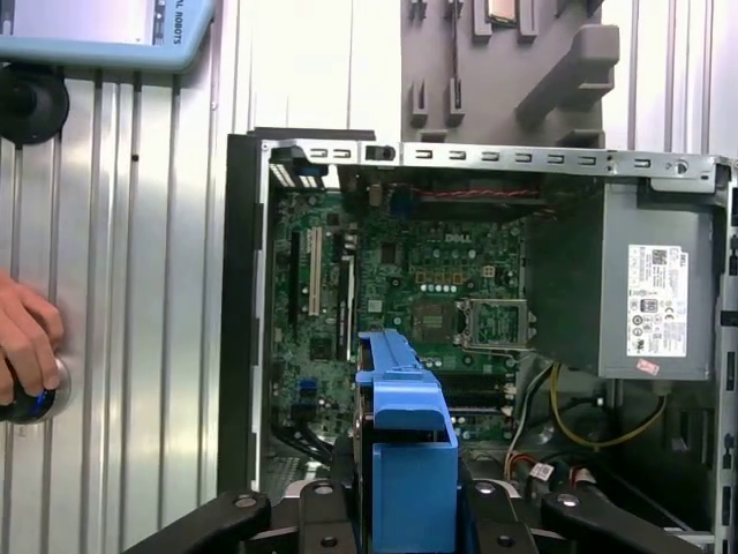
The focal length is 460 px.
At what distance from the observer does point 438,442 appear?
4.58 inches

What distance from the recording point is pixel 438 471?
113 mm

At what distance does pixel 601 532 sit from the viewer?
3.86 inches

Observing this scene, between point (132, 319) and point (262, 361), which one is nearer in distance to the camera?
point (262, 361)

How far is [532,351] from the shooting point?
0.44 m

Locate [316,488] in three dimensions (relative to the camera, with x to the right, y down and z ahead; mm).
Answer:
(-12, 50, 111)

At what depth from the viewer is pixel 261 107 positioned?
47.4 cm

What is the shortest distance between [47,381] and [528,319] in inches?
18.23

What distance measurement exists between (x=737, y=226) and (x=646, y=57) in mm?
270

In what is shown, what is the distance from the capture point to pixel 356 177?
382 mm

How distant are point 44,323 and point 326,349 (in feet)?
0.92

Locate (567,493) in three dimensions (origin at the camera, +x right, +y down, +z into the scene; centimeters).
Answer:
(5.0, 5.2, 11.2)

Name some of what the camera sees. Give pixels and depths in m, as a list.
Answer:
- blue carrier (404, 428): 0.115 m
- motherboard (404, 289): 0.456 m

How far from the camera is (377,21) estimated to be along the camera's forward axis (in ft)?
1.56

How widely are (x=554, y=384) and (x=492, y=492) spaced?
0.36 metres

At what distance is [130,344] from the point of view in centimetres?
47.0

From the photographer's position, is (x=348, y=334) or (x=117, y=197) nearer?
(x=348, y=334)

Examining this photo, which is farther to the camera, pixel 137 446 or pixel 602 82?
pixel 137 446
